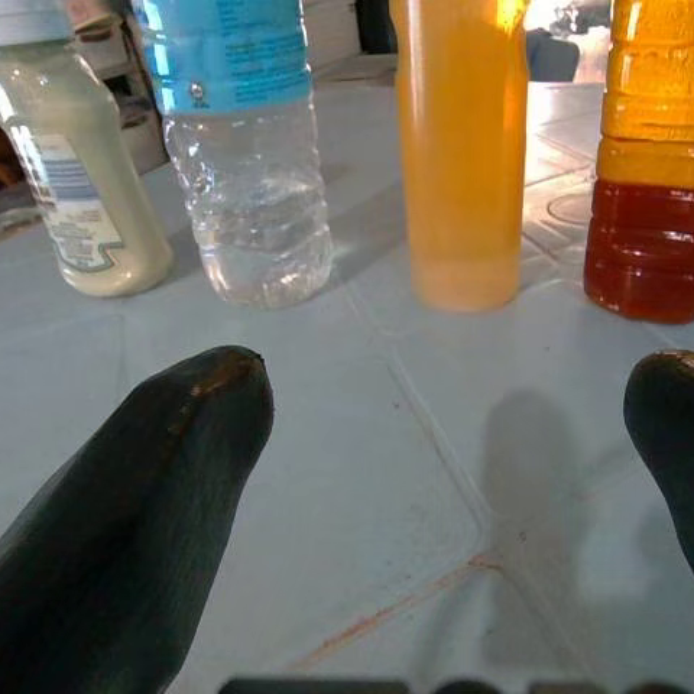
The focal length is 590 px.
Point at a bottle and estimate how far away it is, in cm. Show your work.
Location: (55, 112)
Endpoints: (19, 159), (118, 117)
Span in the image = sqrt((118 - 19)^2 + (159 - 117)^2) = 108 px
Physical span ≈ 5.0 cm
Distance = focal length * physical span / span in the image = 590 * 5.0 / 108 = 27.3 cm
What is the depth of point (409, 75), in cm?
22.5
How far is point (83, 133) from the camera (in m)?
0.27
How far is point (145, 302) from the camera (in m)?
0.31
